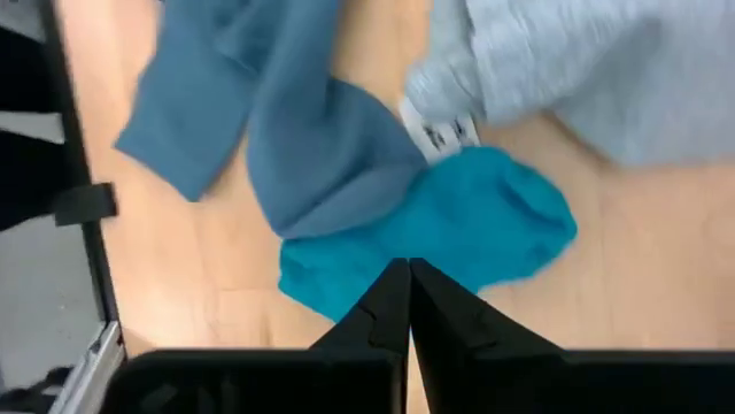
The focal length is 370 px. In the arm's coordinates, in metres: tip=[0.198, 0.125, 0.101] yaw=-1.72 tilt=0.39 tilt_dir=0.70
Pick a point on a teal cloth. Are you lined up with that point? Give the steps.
Teal cloth: at (459, 230)
Spot straight below the gripper: (442, 223)
Error right in the image: about 0.010 m
Error up in the image: about -0.004 m
Image right, in the arm's axes = (cos(yaw), sin(yaw)) = (cos(-1.72), sin(-1.72)) = (-0.149, -0.989)
Image up, in the arm's axes = (-sin(yaw), cos(yaw)) = (0.989, -0.149)
Move = error right * image right + error up * image up = 0.010 * (-0.149, -0.989) + (-0.004) * (0.989, -0.149) = (-0.005, -0.009) m
Goal = tip + move = (0.198, 0.125) + (-0.005, -0.009) = (0.193, 0.116) m
Length of the move = sqrt((-0.005)^2 + (-0.009)^2) = 0.010 m
Lined up (within 0.02 m)? 0.010 < 0.02, so yes
